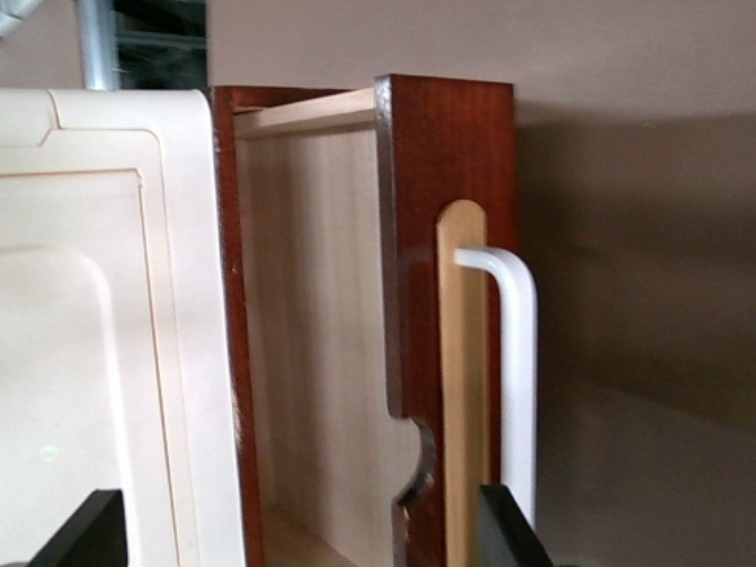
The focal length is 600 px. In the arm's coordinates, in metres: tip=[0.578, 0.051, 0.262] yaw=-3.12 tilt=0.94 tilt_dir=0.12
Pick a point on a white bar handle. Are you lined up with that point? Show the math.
White bar handle: pixel (517, 361)
Going straight down, the gripper lands at: (712, 299)
Error right in the picture ~ -0.015 m
Error up in the picture ~ -0.004 m
Picture right, in the arm's axes = (cos(yaw), sin(yaw)) = (cos(-3.12), sin(-3.12)) = (-1.000, -0.022)
Picture up, in the arm's axes = (-sin(yaw), cos(yaw)) = (0.022, -1.000)
Move = error right * picture right + error up * picture up = -0.015 * (-1.000, -0.022) + (-0.004) * (0.022, -1.000) = (0.015, 0.004) m
Target = tip + move = (0.578, 0.051) + (0.015, 0.004) = (0.593, 0.055) m
Distance to move = sqrt(0.015**2 + 0.004**2) = 0.016 m
Lined up (within 0.02 m)? 0.016 < 0.02, so yes
